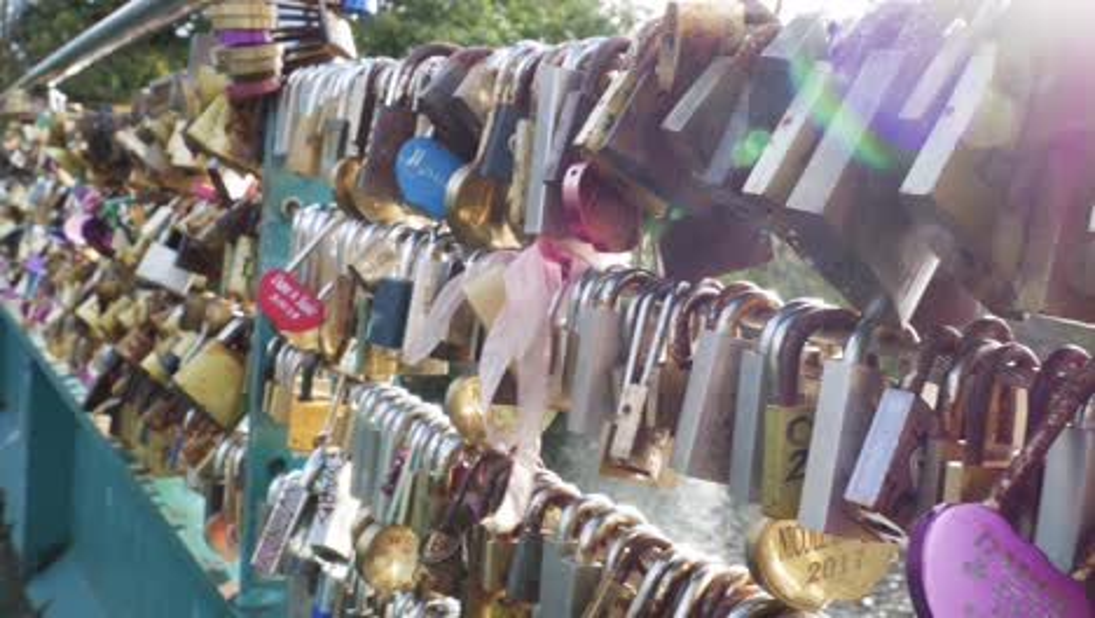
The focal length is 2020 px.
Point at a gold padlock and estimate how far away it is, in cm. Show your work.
Pixel: (218, 375)
Opposite edges: (209, 415), (235, 319)
Span in pixels = sqrt((235 - 209)**2 + (415 - 319)**2) = 99 px
True span ~ 6.5 cm
Depth = focal length * true span / span in pixels = 2020 * 6.5 / 99 = 132.6 cm
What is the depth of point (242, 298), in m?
1.351
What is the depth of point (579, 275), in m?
0.775
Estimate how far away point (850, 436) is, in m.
0.606
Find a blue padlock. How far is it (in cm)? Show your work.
Pixel: (394, 300)
Opposite edges: (380, 345), (412, 235)
Span in pixels = sqrt((412 - 380)**2 + (345 - 235)**2) = 115 px
True span ~ 5.2 cm
Depth = focal length * true span / span in pixels = 2020 * 5.2 / 115 = 91.3 cm
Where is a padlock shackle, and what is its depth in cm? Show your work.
Pixel: (986, 394)
Opposite edges: (962, 462), (1014, 345)
Span in pixels = sqrt((1014 - 962)**2 + (462 - 345)**2) = 128 px
True span ~ 3.8 cm
Depth = focal length * true span / span in pixels = 2020 * 3.8 / 128 = 60.0 cm
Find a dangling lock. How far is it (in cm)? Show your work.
Pixel: (843, 429)
Opposite edges: (820, 530), (871, 307)
Span in pixels = sqrt((871 - 820)**2 + (530 - 307)**2) = 229 px
True span ~ 6.9 cm
Depth = focal length * true span / span in pixels = 2020 * 6.9 / 229 = 60.9 cm
